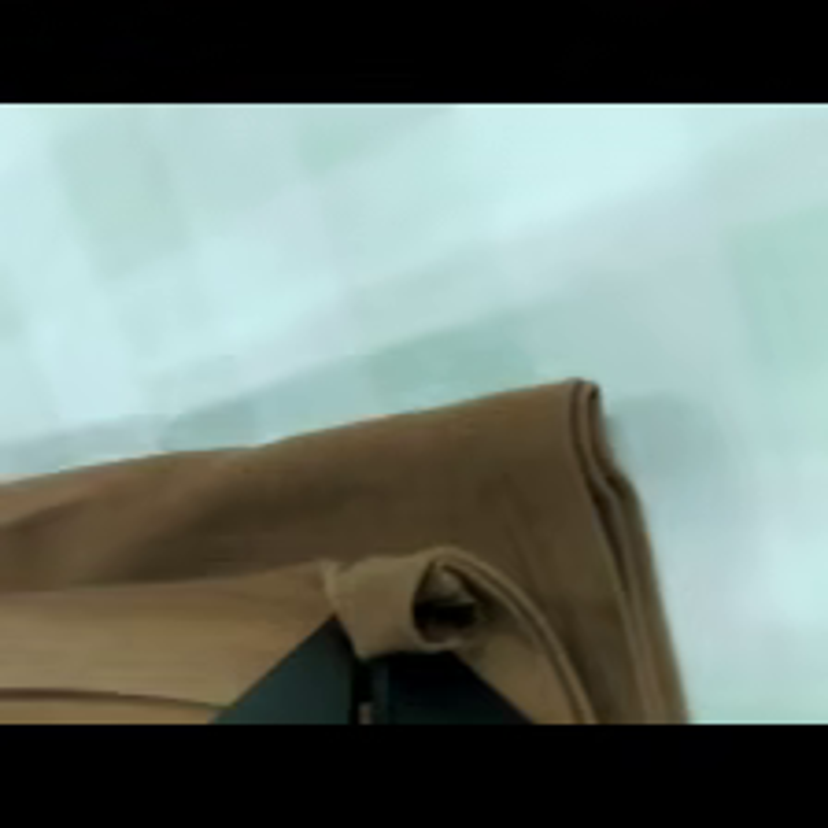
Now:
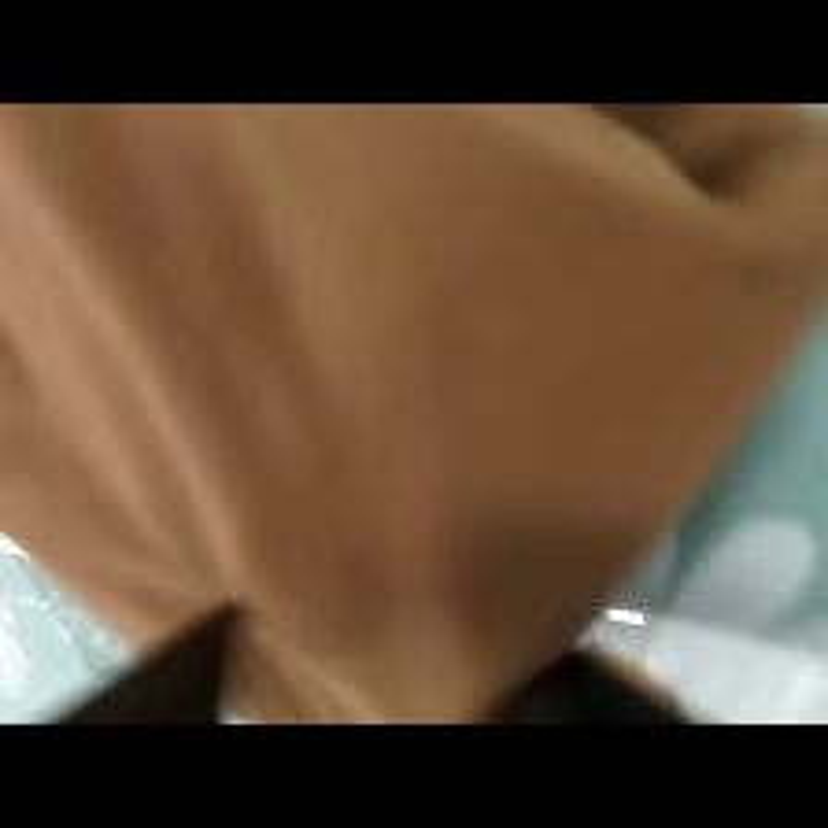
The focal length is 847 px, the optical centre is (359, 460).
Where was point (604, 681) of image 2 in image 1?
on the gripper
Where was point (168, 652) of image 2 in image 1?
on the gripper
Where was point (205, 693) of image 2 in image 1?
on the gripper
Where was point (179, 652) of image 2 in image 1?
on the gripper
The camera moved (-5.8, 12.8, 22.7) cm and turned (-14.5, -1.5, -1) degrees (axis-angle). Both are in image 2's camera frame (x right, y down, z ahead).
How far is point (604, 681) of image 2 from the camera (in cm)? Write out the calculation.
In image 1: it moves with the camera, so can't triangulate
Estimated depth ≈ 14.6 cm
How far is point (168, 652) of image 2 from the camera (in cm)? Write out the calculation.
In image 1: it moves with the camera, so can't triangulate
Estimated depth ≈ 16.1 cm
